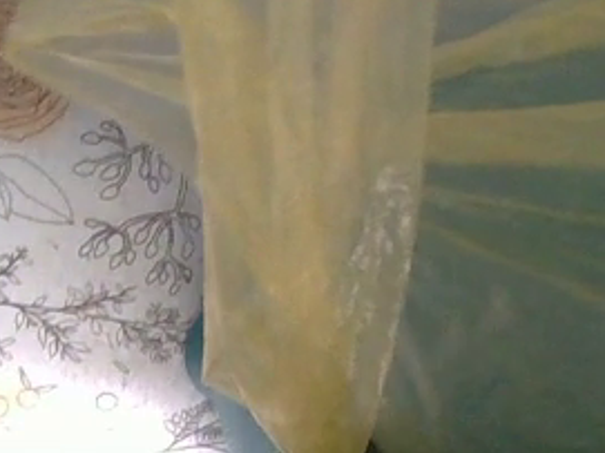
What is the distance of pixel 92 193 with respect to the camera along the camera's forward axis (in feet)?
0.828

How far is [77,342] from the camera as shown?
10.01 inches

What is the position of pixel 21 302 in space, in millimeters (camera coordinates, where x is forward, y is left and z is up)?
(245, 78, -22)

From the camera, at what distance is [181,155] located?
256 mm

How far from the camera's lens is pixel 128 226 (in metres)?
0.258

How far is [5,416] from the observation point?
246 millimetres

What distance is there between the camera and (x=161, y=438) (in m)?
0.270

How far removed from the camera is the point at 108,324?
25.8 cm

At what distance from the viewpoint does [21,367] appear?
247 millimetres

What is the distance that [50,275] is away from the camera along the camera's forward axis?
248mm

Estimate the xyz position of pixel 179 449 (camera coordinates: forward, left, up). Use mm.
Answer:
(273, 39, -72)

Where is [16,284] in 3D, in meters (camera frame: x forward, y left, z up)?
(0.244, 0.079, -0.017)
